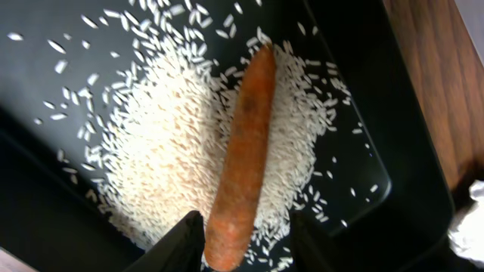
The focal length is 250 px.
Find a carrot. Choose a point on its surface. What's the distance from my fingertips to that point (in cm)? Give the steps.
Where the fingertips would meet: pixel (241, 223), depth: about 9.5 cm
Carrot: pixel (234, 208), depth: about 13.2 cm
Ahead = object depth - fingertip depth = 13.2 - 9.5 = 3.7 cm
Right of the fingertips: about -0.4 cm
Down from the fingertips: about 0.5 cm
Straight-line distance = sqrt(ahead^2 + right^2 + down^2) = sqrt(3.7^2 + (-0.4)^2 + 0.5^2) = 3.8 cm
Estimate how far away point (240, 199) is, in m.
0.131
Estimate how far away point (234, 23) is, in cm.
12.5
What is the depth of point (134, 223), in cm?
15.2
